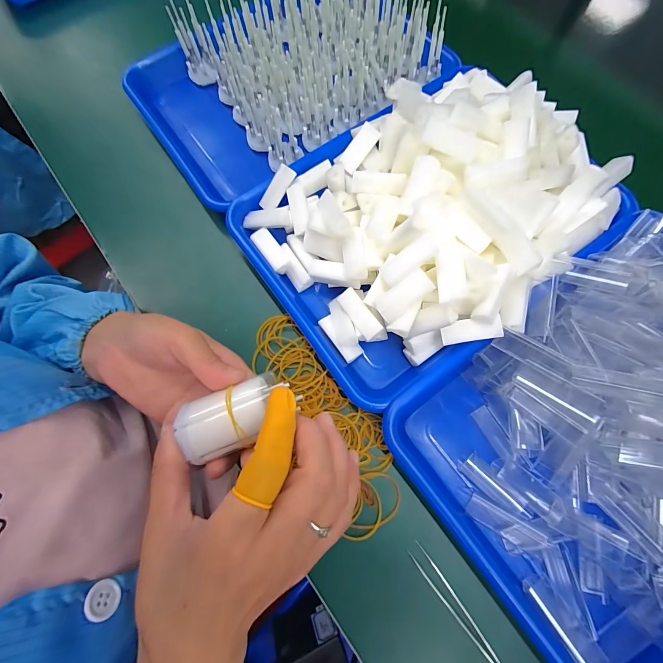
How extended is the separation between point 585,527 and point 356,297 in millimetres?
238

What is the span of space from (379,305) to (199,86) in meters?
0.38

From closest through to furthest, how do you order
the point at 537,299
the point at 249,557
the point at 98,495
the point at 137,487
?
the point at 249,557
the point at 98,495
the point at 137,487
the point at 537,299

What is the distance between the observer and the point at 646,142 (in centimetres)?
119.7

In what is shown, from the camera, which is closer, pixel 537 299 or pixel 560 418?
pixel 560 418

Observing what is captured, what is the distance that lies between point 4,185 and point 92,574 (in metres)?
0.99

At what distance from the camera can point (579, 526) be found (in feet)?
0.78

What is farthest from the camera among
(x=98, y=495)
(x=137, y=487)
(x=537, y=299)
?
(x=537, y=299)

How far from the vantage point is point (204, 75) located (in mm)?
399

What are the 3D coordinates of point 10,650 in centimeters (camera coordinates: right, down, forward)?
(-15.2, 15.1, 15.4)

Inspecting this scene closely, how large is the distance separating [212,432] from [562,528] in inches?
10.15

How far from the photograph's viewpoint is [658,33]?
3.473 feet

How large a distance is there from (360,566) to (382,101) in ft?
1.53

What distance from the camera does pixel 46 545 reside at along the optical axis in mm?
191

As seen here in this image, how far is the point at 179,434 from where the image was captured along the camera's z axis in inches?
7.40

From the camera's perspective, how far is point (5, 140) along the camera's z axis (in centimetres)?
71.2

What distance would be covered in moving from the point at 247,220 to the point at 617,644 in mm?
436

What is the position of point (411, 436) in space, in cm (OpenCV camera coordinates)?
(6.7, 8.8, 27.4)

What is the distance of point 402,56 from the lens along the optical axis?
1.253 ft

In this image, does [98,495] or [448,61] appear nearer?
[98,495]

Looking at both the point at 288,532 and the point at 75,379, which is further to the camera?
the point at 75,379

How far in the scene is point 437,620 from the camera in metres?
0.25

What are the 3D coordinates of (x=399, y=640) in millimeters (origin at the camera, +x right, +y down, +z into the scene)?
(50, 229, 242)
